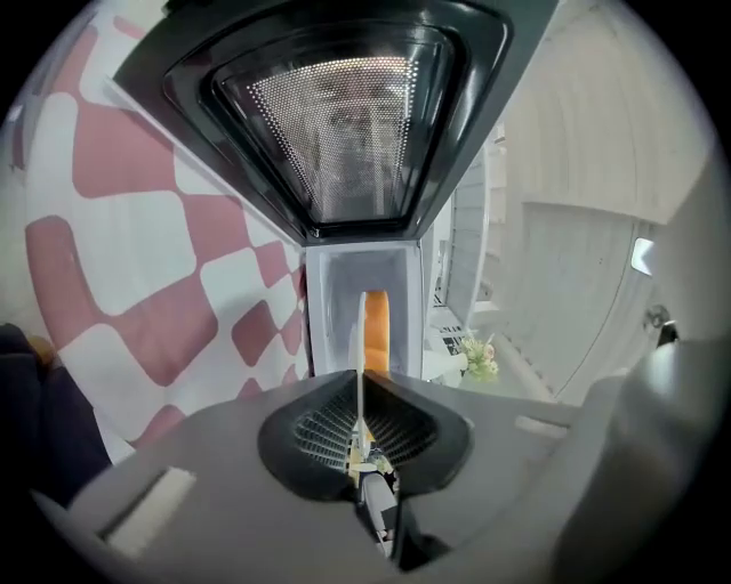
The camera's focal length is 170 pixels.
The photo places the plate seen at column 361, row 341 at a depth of 123mm.
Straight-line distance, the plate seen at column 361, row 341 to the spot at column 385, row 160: 166mm.
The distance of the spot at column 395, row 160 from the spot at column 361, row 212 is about 112mm.
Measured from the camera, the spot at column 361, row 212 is 248mm away.
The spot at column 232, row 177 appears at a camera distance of 130mm.
